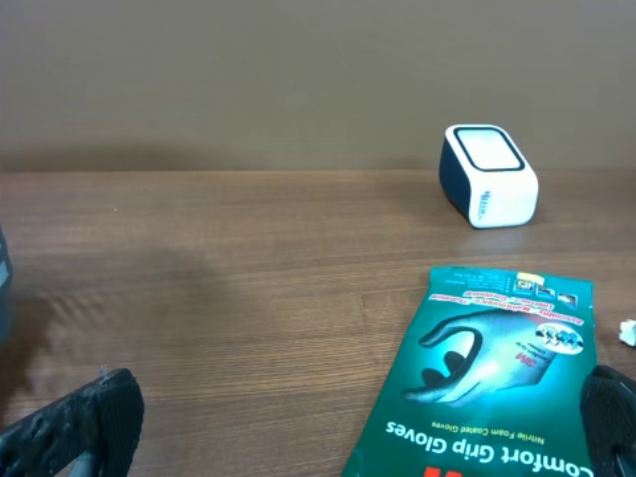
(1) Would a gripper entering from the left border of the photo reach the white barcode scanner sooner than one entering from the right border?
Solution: no
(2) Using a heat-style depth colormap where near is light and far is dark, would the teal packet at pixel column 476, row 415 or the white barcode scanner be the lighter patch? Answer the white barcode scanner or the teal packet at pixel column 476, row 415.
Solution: the teal packet
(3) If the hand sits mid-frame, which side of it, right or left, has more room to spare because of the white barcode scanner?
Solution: left
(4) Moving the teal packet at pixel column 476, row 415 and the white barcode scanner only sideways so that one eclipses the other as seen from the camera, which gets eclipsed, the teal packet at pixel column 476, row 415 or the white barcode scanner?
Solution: the white barcode scanner
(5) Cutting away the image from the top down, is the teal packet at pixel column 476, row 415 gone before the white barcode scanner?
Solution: no
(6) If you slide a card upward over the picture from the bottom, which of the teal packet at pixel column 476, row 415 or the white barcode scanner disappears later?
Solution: the white barcode scanner
